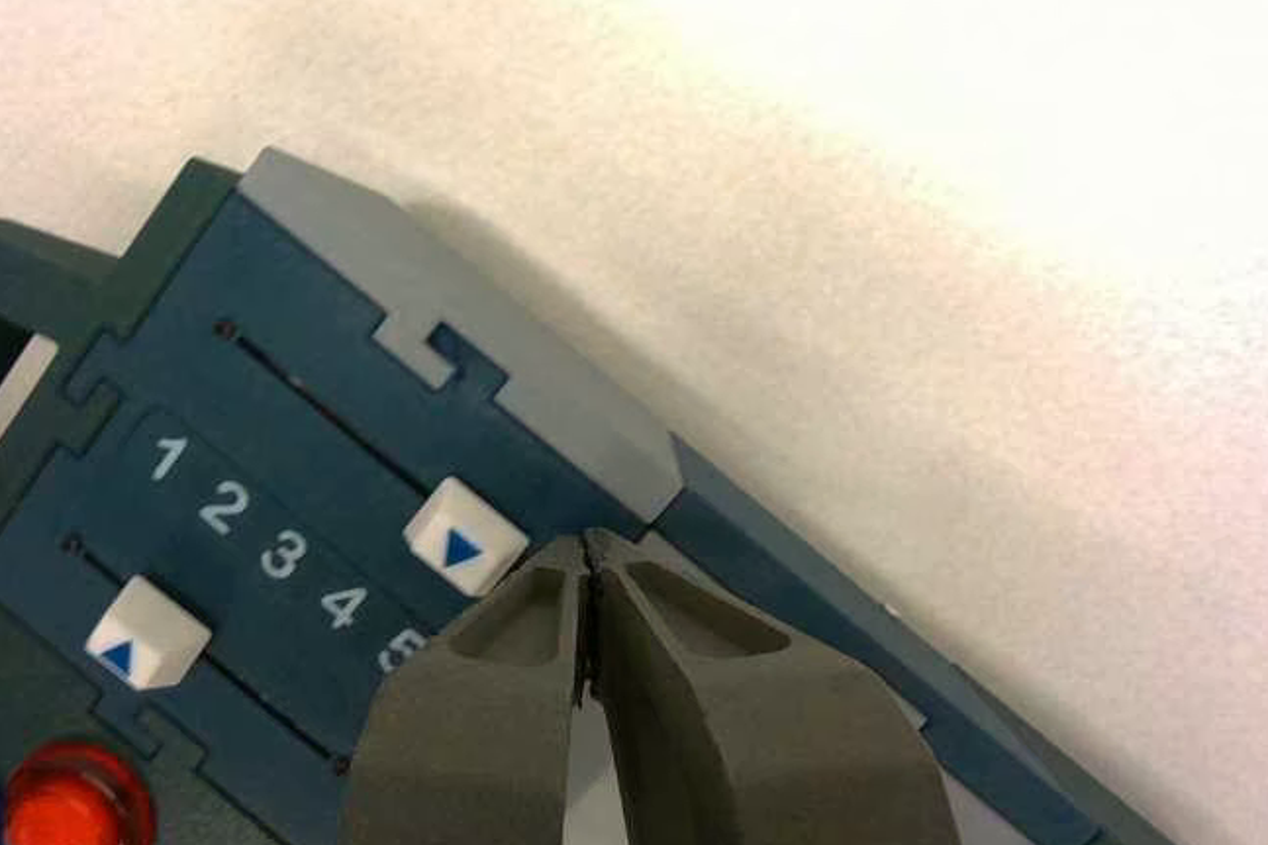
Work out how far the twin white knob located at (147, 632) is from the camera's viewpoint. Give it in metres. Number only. 0.153
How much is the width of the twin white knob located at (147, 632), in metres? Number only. 0.019
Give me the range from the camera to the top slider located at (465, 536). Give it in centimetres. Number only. 14.3
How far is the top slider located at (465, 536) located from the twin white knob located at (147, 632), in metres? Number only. 0.064
